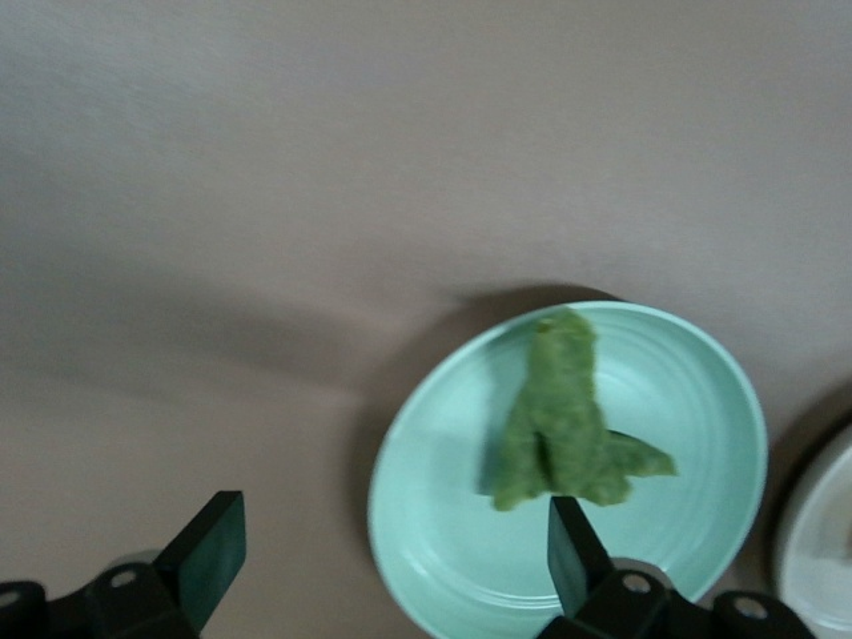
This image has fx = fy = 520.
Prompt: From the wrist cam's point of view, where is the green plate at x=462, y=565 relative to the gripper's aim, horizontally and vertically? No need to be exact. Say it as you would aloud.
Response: Three centimetres to the right; seven centimetres down.

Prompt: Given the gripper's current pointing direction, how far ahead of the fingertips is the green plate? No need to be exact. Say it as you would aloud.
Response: Nine centimetres.

